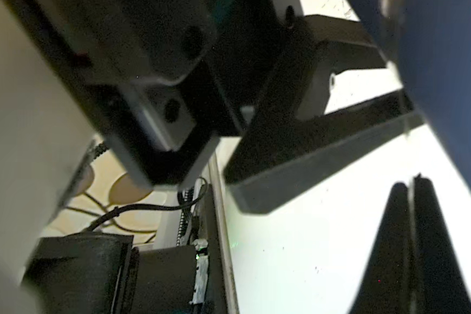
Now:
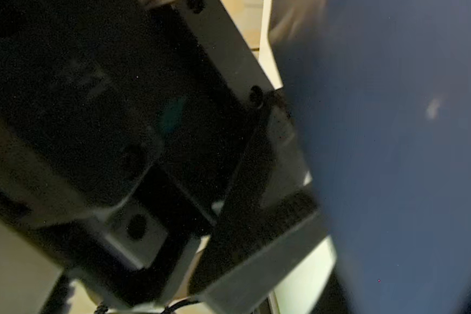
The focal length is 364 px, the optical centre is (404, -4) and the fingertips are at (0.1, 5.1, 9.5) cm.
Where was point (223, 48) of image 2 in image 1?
out of view
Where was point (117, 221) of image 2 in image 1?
[157, 97]
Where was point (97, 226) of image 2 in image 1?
[137, 100]
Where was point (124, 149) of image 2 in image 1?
[187, 29]
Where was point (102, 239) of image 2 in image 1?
[139, 113]
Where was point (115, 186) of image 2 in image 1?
[176, 61]
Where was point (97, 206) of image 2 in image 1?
[160, 75]
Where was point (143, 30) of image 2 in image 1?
out of view
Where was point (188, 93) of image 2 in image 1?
out of view
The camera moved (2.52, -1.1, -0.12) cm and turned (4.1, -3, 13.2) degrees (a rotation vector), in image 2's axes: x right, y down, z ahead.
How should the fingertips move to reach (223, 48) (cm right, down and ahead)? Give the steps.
Same point in image 1: out of view, so can't triangulate
Estimated depth ≈ 12.6 cm
Right of the camera = (x − centre x) × depth / focal length = (223 − 404) × 12.6 / 364 = -6.3 cm
Down from the camera = (y − centre y) × depth / focal length = (48 − (-4)) × 12.6 / 364 = 1.8 cm
From the fingertips = (right, down, depth) − fingertips = (-6.3, 1.8, 12.6) − (0.1, 5.1, 9.5) = (-6.4, -3.3, 3.1) cm
Would the fingertips close on that exact spot? no
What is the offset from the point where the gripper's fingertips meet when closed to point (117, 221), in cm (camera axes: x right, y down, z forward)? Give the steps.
Same point in image 1: (157, 97)
Lens distortion: small
Without the rotation = (157, 97) rotated by (-4.1, 3, -13.2) degrees = (209, 174)
Parallax in x = 209 − 117 = 92 px
Pixels from centre = 209 − 404 = -195 px
Depth = (focal length × move right − pixels from centre × move ahead) / parallax = (364 × 2.52 − (-195) × (-0.12)) / 92 = (917.28 − 23.4) / 92 = 893.88 / 92 = 9.7 cm
Right of the camera ≈ -7.7 cm
Down from the camera ≈ 5.6 cm
From the fingertips = (right, down, depth) − fingertips = (-7.7, 5.6, 9.7) − (0.1, 5.1, 9.5) = (-7.8, 0.5, 0.2) cm
Would the fingertips close on that exact spot? no
